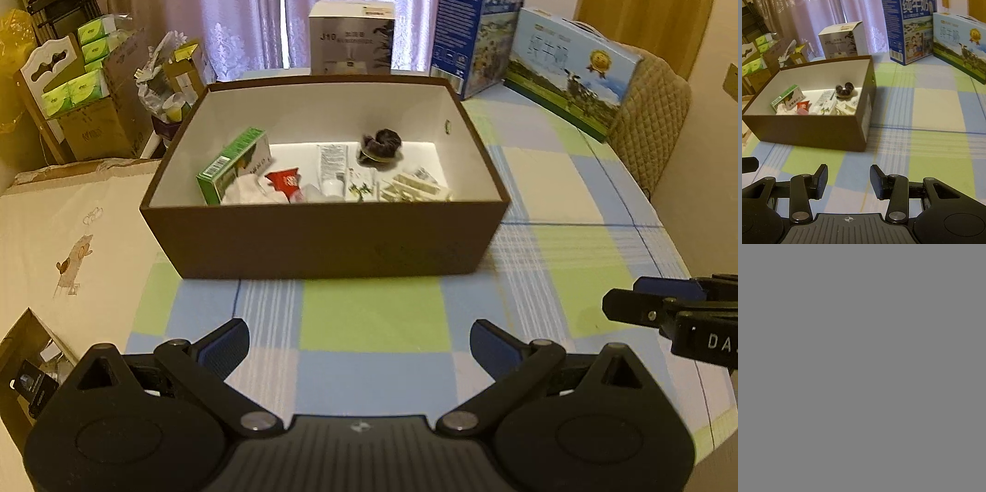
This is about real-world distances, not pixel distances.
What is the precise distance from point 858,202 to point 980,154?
0.30 metres

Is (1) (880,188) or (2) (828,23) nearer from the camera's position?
(1) (880,188)

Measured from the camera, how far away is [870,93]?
423 mm

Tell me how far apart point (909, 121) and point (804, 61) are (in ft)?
3.38

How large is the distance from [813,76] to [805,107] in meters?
0.12

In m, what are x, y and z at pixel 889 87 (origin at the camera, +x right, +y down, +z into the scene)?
(0.083, -0.115, 0.533)

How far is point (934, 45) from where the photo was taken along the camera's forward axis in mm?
613

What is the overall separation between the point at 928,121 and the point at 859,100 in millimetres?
199

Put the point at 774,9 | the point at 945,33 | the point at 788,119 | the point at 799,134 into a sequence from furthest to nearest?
the point at 774,9
the point at 945,33
the point at 799,134
the point at 788,119

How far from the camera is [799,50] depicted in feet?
3.73

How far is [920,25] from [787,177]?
2.217 ft

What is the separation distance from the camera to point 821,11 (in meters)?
1.34

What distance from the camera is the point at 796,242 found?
1.53 inches

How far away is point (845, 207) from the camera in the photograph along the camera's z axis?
11.15 inches

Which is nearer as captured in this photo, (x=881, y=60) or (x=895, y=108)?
(x=895, y=108)

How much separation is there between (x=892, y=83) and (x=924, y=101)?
0.14 meters

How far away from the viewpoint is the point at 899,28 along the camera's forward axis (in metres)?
0.52

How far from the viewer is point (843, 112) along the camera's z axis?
434 millimetres

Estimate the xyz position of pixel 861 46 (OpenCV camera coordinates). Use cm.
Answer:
(-0.4, -28.1, 57.2)

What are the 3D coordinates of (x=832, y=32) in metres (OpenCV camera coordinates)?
(-0.104, -0.313, 0.506)

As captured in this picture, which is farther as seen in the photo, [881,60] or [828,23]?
[828,23]

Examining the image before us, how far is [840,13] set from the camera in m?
1.31

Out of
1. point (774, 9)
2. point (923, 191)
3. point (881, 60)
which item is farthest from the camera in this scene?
point (774, 9)
